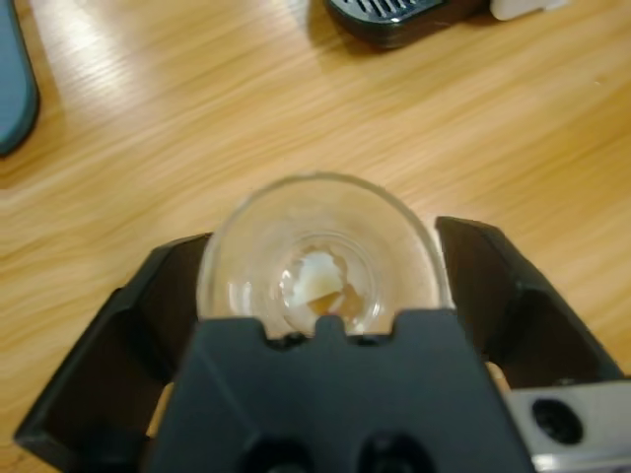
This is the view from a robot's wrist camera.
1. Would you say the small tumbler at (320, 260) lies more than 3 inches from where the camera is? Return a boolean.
True
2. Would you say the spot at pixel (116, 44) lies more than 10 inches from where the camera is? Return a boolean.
False
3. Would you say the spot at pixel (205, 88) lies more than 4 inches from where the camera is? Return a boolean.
True
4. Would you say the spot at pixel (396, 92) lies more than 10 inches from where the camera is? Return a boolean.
False
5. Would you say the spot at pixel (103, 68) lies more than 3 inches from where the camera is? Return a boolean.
True
